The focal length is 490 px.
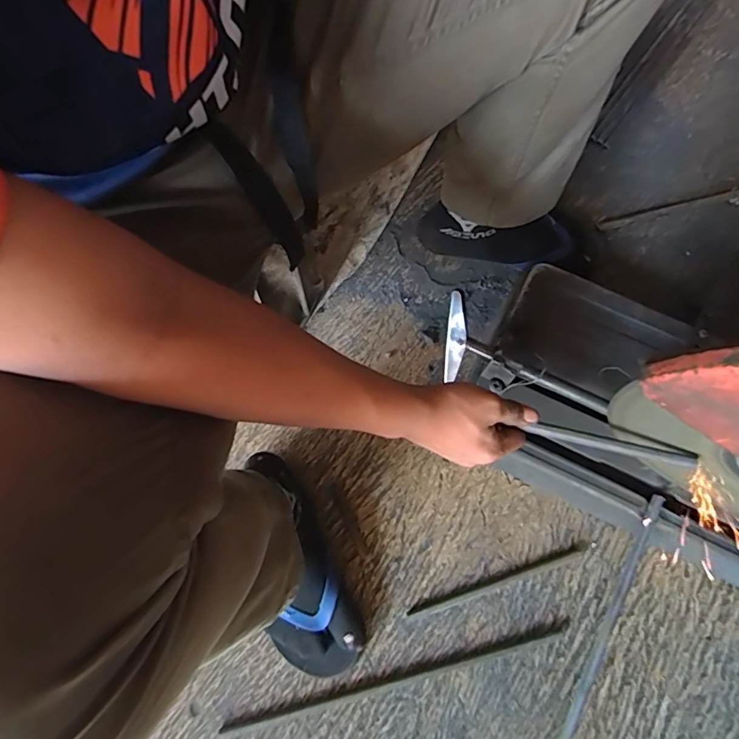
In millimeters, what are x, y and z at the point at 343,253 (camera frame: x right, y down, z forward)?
(-37, -168, 705)

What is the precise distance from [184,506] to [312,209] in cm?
26.9

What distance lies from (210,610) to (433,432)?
0.22 metres

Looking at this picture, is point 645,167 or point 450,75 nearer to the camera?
point 450,75

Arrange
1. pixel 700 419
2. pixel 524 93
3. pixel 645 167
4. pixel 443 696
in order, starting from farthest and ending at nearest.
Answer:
pixel 645 167
pixel 443 696
pixel 524 93
pixel 700 419

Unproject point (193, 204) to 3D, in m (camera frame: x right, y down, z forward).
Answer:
(-0.135, -0.127, 0.372)

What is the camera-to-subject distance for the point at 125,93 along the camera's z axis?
0.24 m

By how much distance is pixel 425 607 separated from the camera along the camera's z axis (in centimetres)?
57.9

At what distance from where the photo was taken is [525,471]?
58.2 cm

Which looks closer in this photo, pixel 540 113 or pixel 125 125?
pixel 125 125

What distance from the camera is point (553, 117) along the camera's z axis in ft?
1.42

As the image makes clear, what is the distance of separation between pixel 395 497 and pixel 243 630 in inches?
11.40

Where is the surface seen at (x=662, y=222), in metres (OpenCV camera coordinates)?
(0.426, -0.214, 0.706)

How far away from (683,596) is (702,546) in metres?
0.09

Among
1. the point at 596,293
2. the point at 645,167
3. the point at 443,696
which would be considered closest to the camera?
the point at 443,696

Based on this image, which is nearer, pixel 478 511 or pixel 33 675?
pixel 33 675

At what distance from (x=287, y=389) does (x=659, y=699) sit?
584mm

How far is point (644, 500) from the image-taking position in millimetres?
543

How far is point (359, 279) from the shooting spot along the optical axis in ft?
2.30

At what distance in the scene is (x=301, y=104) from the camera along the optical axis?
360mm

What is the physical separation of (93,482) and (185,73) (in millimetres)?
213

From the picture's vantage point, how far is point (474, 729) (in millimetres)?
544

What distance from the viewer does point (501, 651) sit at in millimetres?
564
